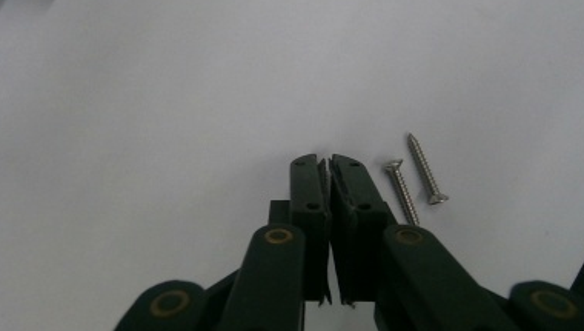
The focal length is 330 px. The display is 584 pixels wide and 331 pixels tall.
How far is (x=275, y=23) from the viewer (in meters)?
0.111

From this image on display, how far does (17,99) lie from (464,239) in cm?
15.6

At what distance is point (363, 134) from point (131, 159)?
0.077 meters

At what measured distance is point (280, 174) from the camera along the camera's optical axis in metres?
0.110

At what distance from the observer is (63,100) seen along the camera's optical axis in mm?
108

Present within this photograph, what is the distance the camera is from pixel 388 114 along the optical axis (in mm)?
112

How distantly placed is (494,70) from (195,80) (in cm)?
10.1

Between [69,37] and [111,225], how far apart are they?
2.51 inches

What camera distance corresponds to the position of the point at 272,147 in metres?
0.110

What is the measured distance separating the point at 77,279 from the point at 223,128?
0.224ft

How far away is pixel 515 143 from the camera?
114 millimetres

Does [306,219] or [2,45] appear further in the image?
[2,45]

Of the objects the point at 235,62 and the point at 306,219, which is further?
the point at 235,62

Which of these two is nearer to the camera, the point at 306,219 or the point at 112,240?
the point at 306,219

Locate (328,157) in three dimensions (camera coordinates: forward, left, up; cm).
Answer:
(11.1, -1.2, 0.3)

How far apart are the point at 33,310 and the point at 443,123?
148 millimetres

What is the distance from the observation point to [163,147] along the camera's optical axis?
10.9 centimetres

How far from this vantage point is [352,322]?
0.110 metres

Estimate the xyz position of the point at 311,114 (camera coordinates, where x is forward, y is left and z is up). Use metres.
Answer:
(0.111, -0.006, 0.017)

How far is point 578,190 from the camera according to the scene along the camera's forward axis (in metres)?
0.115

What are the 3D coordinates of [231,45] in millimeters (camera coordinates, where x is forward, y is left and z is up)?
(110, 20, 40)
